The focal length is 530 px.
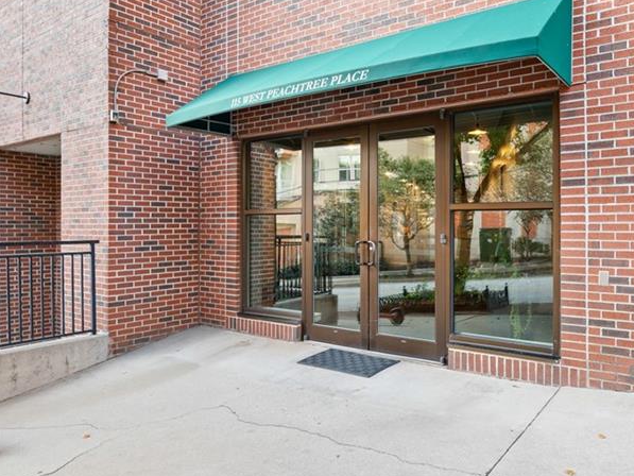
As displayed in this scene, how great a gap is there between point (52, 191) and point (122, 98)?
11.2 feet

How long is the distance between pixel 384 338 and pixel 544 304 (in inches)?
66.4

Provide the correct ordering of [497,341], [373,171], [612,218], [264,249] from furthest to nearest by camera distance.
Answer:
[264,249] > [373,171] > [497,341] > [612,218]

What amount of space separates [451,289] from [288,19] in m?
3.69

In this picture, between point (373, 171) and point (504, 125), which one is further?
point (373, 171)

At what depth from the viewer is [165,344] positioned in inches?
257

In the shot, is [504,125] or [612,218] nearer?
[612,218]

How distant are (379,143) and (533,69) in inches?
68.7

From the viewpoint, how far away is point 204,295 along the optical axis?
282 inches

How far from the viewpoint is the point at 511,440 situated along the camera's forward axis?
3.22 meters

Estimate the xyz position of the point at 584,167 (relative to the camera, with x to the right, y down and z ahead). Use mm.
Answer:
(2157, -568, 4064)

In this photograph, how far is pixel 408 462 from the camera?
10.1 ft

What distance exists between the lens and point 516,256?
181 inches

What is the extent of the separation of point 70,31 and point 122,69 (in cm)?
110

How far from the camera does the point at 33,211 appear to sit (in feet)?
29.1

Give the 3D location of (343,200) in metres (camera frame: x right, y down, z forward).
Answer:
(0.32, -0.42, 5.92)

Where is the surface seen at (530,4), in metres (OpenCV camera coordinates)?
(1.76, -1.91, 4.21)

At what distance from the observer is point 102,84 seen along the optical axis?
21.2 ft

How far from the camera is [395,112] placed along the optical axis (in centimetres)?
527

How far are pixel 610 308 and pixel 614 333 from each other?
0.19 m

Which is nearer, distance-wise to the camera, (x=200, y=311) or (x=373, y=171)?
(x=373, y=171)

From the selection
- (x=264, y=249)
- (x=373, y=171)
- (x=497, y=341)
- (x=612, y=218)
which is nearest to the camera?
(x=612, y=218)

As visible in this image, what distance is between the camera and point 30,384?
5.50m
